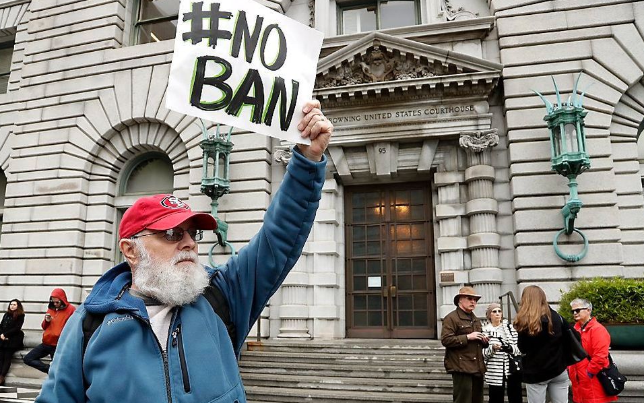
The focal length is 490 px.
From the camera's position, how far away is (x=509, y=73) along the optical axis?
11588 millimetres

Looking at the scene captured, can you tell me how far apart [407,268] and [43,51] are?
13.1m

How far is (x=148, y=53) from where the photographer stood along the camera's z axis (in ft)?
46.6

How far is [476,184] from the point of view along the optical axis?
36.9 feet

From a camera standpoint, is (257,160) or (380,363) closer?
(380,363)

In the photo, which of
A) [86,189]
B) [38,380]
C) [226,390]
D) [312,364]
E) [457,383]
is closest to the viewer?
[226,390]

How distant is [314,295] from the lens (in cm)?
1186

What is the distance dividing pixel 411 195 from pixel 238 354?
33.7 ft

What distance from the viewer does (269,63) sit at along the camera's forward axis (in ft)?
9.08

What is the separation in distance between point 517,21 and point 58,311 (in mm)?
12354

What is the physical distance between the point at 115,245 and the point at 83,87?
486cm

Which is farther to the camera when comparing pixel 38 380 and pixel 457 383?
pixel 38 380

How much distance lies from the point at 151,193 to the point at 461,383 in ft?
35.3

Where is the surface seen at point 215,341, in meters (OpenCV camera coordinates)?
(-0.48, 0.63, 2.20)

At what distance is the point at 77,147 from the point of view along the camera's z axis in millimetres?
14272

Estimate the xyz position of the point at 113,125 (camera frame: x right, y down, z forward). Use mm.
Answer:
(-6008, -2202, 14071)

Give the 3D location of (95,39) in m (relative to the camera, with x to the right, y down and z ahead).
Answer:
(-6.94, -4.96, 14.96)

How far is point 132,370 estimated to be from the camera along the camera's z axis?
2.01 metres

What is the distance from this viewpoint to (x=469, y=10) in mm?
12774

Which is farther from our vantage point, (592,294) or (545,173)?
(545,173)

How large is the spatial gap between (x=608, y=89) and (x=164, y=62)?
11.4m

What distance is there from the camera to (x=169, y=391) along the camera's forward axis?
2009mm

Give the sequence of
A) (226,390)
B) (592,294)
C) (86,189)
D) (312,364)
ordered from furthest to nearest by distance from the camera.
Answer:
(86,189) → (312,364) → (592,294) → (226,390)
